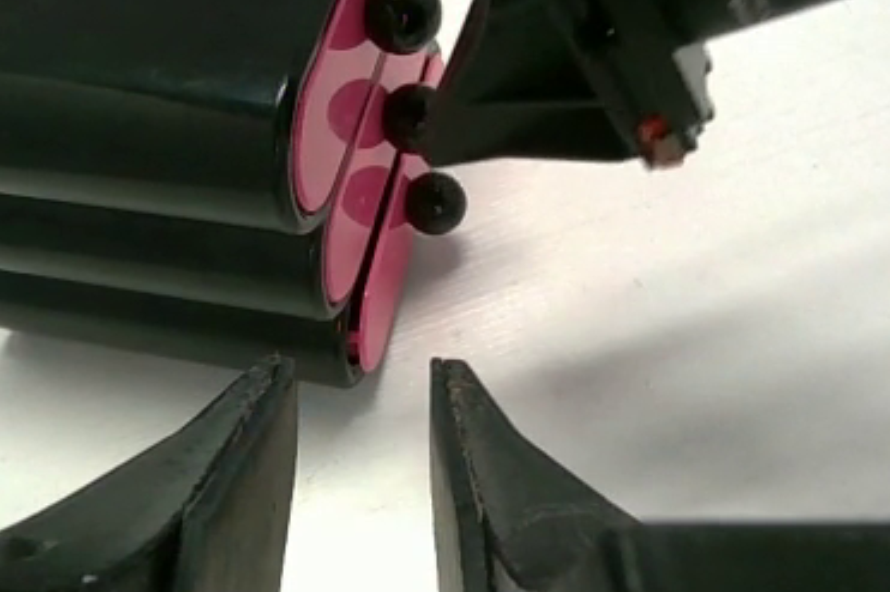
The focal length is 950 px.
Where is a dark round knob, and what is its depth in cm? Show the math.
Position in the image: (399, 1)
Opposite edges: (365, 13), (440, 13)
Apparent size = 440 − 365 = 75 px
Actual size ≈ 2.8 cm
Depth = focal length × actual size / apparent size = 950 × 2.8 / 75 = 35.5 cm
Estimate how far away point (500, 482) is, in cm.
9.2
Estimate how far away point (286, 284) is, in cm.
35.2
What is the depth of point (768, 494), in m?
0.391
